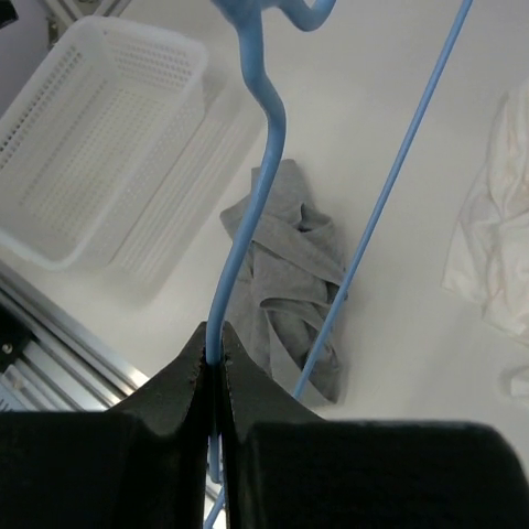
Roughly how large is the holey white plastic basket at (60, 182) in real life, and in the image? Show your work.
Actual size ~ 35.1 cm
Edges: (14, 251), (160, 29)
Apparent size = sqrt((160 - 14)**2 + (251 - 29)**2) = 266 px
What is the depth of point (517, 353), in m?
0.420
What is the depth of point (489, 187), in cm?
46.2
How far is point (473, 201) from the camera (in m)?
0.473
